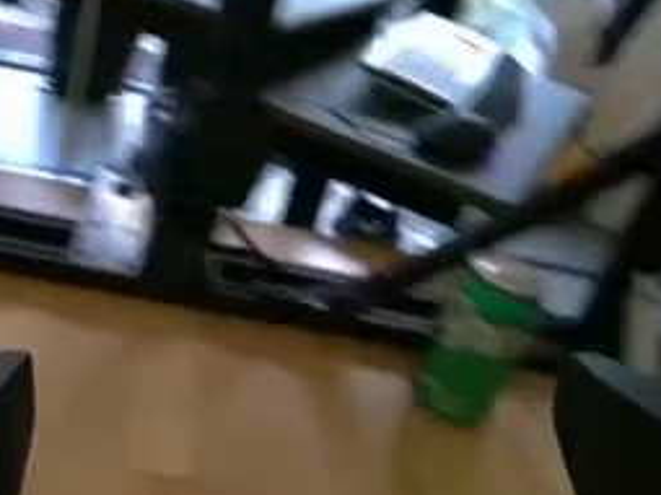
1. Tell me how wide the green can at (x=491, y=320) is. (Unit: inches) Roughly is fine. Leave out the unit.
2
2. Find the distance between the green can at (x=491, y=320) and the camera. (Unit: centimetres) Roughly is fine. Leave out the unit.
58
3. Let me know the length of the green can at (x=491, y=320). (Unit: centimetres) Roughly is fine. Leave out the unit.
13
